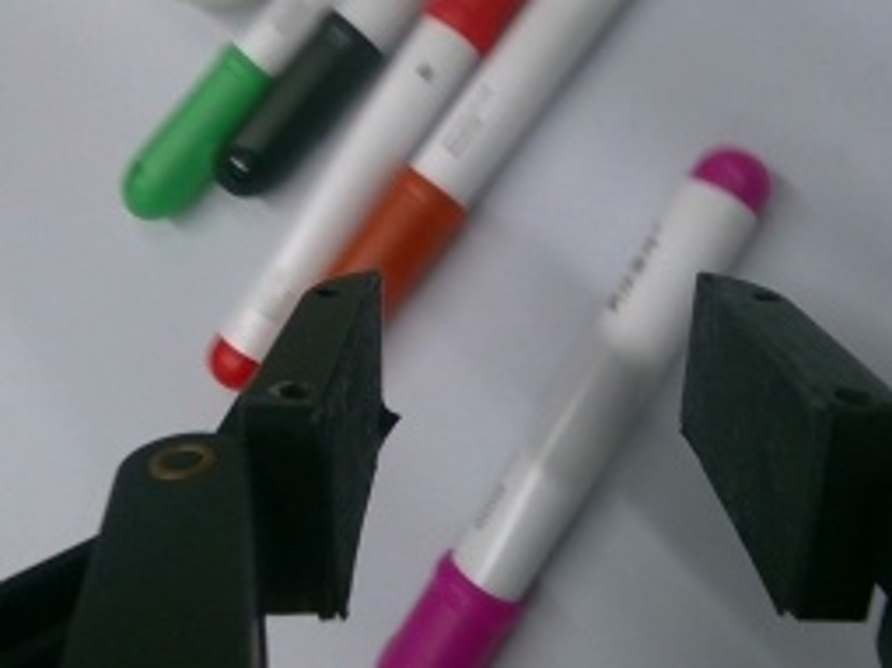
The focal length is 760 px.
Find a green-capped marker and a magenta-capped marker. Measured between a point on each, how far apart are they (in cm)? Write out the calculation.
Green-capped marker: pixel (169, 173), depth ≈ 18.3 cm
Magenta-capped marker: pixel (449, 638), depth ≈ 13.9 cm
Offset in the image plane ≈ 11.4 cm
Depth offset = 18.3 − 13.9 = 4.4 cm
Straight-line distance = √(offset in the image plane² + depth offset²) = √(11.4² + 4.4²) = 12.2 cm
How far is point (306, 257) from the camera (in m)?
0.165
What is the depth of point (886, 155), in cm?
13.8
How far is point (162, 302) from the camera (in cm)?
19.2
